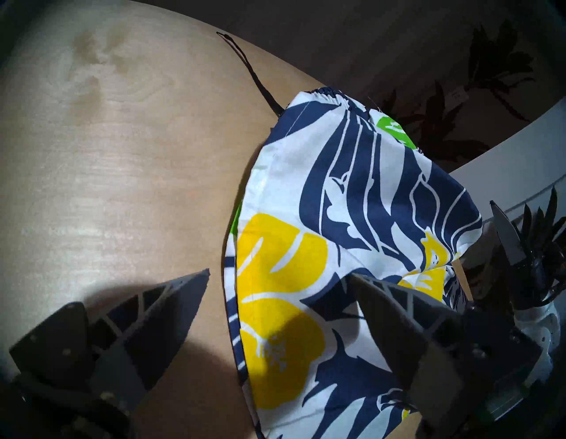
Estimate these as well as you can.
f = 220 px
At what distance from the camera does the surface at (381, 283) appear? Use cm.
9.3
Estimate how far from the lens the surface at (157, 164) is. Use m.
0.130
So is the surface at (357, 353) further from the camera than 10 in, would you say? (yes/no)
no
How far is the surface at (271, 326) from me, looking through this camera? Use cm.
11.9
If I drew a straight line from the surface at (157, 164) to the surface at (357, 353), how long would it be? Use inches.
6.7
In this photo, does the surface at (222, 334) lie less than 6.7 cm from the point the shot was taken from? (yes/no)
no
